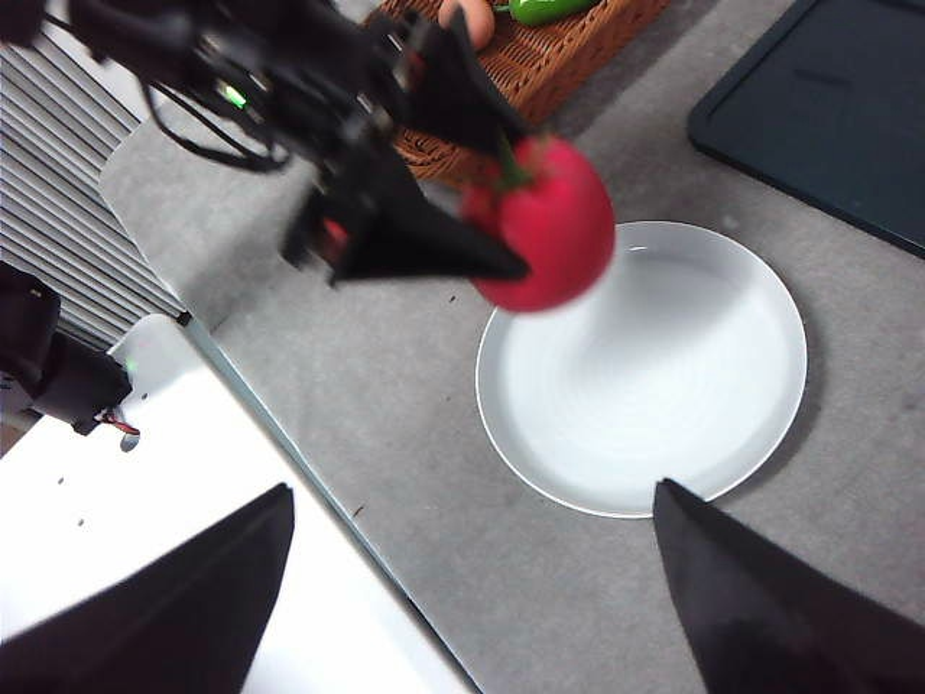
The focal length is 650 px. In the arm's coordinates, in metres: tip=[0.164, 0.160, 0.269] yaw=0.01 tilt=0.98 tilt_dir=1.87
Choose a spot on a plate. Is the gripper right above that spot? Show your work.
Plate: pixel (681, 392)
Going straight down, the gripper lands at: (672, 654)
Offset right in the image ≈ 0.026 m
Offset up in the image ≈ 0.133 m
Image right, in the arm's axes = (cos(yaw), sin(yaw)) = (cos(0.01), sin(0.01)) = (1.000, 0.010)
Image up, in the arm's axes = (-sin(yaw), cos(yaw)) = (-0.010, 1.000)
Move = offset right · image right + offset up · image up = 0.026 · (1.000, 0.010) + 0.133 · (-0.010, 1.000) = (0.025, 0.133) m
Target = tip + move = (0.164, 0.160) + (0.025, 0.133) = (0.189, 0.293) m
Distance to move = √(0.025² + 0.133²) = 0.135 m
Lined up (within 0.02 m)? 0.135 ≥ 0.02, so no
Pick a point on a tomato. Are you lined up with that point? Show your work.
Tomato: pixel (547, 223)
Going straight down, the gripper lands at: (672, 654)
Offset right in the image ≈ -0.007 m
Offset up in the image ≈ 0.148 m
Image right, in the arm's axes = (cos(yaw), sin(yaw)) = (cos(0.01), sin(0.01)) = (1.000, 0.010)
Image up, in the arm's axes = (-sin(yaw), cos(yaw)) = (-0.010, 1.000)
Move = offset right · image right + offset up · image up = -0.007 · (1.000, 0.010) + 0.148 · (-0.010, 1.000) = (-0.008, 0.148) m
Target = tip + move = (0.164, 0.160) + (-0.008, 0.148) = (0.156, 0.308) m
Distance to move = √((-0.008)² + 0.148²) = 0.148 m
Lined up (within 0.02 m)? 0.148 ≥ 0.02, so no
